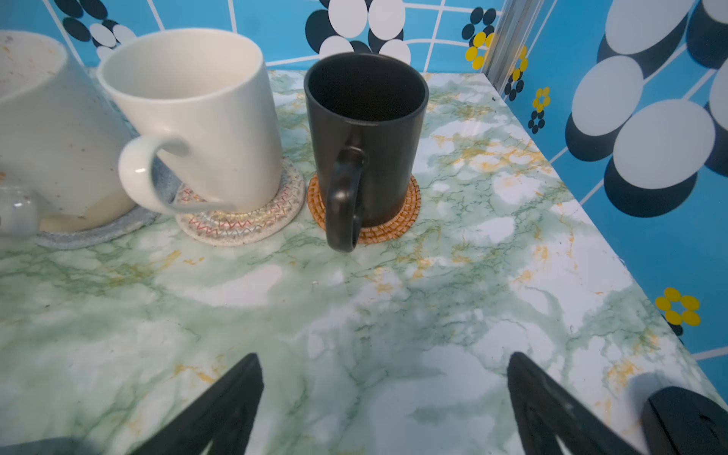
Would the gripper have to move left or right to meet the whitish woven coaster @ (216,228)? left
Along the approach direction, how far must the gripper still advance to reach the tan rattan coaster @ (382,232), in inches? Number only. 5.2
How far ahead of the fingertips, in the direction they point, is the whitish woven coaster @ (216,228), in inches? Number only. 4.6
